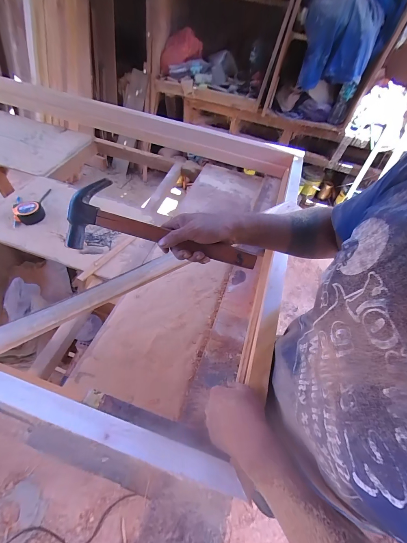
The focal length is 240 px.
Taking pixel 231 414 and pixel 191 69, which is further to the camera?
pixel 191 69

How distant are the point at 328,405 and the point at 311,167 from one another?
6.751 feet

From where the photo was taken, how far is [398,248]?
21.0 centimetres

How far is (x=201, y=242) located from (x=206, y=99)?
5.429 ft

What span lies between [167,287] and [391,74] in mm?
2116

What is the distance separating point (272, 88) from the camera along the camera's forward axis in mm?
1637

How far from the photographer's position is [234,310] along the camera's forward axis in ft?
1.905

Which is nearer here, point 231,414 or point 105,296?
point 231,414

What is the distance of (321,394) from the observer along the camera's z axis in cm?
25.5

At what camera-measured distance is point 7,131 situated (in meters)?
1.070

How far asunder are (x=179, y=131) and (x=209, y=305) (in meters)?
0.722

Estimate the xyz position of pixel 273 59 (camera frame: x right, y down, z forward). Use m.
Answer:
(0.446, -1.354, 1.564)

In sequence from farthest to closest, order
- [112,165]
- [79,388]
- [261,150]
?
[112,165] > [261,150] > [79,388]

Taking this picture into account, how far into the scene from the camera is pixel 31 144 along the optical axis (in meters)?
1.065

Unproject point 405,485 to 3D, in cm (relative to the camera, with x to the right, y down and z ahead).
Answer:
(12.8, 13.5, 15.4)

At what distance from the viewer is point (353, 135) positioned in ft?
5.387

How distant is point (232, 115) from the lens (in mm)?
1890

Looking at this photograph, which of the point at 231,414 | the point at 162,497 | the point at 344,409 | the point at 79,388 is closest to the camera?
the point at 344,409

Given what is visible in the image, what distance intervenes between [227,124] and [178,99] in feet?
1.424

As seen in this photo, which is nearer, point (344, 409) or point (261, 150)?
point (344, 409)

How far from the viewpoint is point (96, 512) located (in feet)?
3.131

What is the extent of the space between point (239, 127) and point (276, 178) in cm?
114.6

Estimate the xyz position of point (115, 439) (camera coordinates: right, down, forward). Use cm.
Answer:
(-12.7, 24.1, 35.1)
